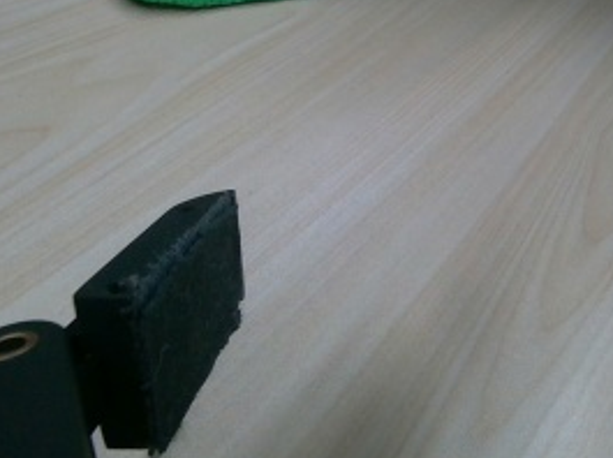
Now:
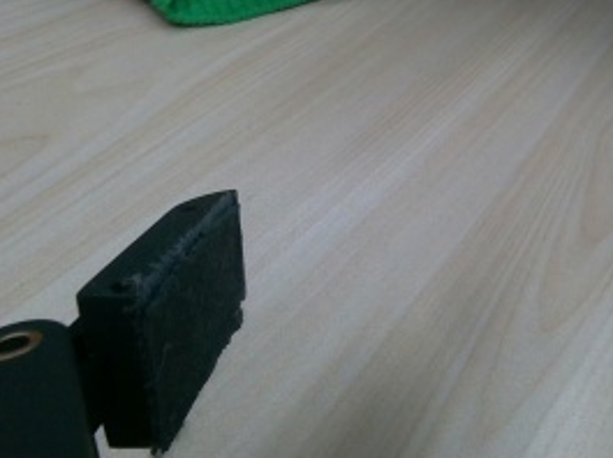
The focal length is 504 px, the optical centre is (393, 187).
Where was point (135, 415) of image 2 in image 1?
on the gripper
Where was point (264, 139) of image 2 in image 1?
[266, 135]
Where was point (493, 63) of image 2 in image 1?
[495, 63]
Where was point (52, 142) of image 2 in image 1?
[52, 134]
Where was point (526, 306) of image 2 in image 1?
[527, 305]
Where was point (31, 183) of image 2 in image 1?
[30, 176]
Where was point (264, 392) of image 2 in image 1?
[264, 387]
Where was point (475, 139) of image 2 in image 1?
[477, 138]
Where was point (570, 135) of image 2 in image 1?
[571, 135]
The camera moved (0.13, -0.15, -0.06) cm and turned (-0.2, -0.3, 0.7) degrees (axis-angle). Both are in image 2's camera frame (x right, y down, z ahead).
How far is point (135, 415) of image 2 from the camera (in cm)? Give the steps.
In image 1: it moves with the camera, so can't triangulate
Depth by eye: about 6.6 cm
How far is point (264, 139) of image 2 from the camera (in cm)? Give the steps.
In image 1: (266, 135)
Lens distortion: small
With the camera's turn undone = (266, 135) rotated by (0.2, 0.3, -0.7) degrees = (268, 135)
Shift in x = 268 - 264 = 4 px, too small to triangulate
Depth by eye: about 18.6 cm
